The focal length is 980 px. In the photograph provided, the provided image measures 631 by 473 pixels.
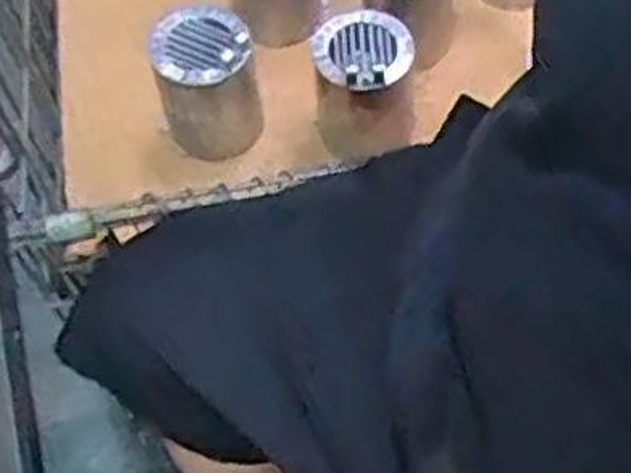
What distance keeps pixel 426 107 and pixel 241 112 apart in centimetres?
20.7

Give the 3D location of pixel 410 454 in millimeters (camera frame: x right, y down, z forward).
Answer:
(46, 104, 467)

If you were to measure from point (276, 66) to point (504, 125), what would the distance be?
2.017ft

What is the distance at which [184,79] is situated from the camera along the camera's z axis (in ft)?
2.828

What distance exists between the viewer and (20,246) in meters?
0.817

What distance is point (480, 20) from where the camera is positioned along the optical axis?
99.6 cm

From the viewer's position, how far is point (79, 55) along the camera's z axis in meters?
0.986

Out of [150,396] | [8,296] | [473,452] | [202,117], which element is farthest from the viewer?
[8,296]

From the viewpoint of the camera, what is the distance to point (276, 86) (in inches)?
39.80

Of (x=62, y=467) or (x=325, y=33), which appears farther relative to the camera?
(x=62, y=467)

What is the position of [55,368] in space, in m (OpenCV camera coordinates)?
(-0.309, 0.159, 1.216)

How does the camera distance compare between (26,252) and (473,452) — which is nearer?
(473,452)

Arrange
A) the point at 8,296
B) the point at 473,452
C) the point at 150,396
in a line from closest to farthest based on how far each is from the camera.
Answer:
the point at 473,452, the point at 150,396, the point at 8,296

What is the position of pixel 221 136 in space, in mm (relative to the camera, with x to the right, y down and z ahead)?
(-86, -94, 939)

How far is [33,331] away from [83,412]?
0.129 meters

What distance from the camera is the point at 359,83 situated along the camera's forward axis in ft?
2.729

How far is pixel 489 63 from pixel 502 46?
2.4 centimetres

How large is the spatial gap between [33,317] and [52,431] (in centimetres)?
15.4

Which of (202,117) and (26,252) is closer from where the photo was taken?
(26,252)

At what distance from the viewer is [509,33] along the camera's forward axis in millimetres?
1007

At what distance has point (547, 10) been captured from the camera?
37.8 centimetres

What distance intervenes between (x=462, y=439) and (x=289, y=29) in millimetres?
637

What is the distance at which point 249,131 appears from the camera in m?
0.940
